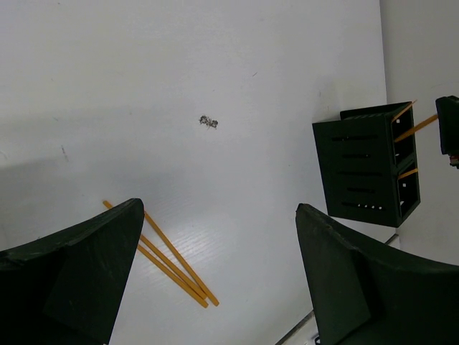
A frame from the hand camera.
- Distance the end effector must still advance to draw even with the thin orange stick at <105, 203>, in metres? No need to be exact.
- It's 0.08 m.
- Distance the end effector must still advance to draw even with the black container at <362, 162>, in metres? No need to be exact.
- It's 0.23 m.
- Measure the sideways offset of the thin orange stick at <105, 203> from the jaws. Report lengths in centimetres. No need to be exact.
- Estimate: 13 cm to the left.
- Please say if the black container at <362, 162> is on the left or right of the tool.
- I'm going with right.
